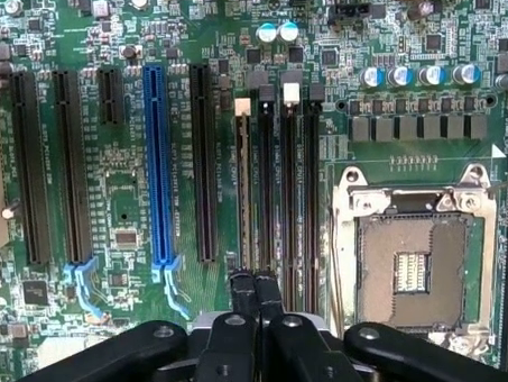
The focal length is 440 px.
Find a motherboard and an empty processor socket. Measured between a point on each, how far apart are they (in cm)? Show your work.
Motherboard: at (126, 48), depth: about 19.6 cm
Empty processor socket: at (412, 266), depth: about 20.6 cm
Gap across the image: about 16.5 cm
Depth gap = 20.6 - 19.6 = 1.0 cm
Distance = sqrt(gap across the image^2 + depth gap^2) = sqrt(16.5^2 + 1.0^2) = 16.5 cm
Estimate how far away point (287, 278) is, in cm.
20.8
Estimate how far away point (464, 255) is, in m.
0.20
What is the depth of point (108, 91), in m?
0.19
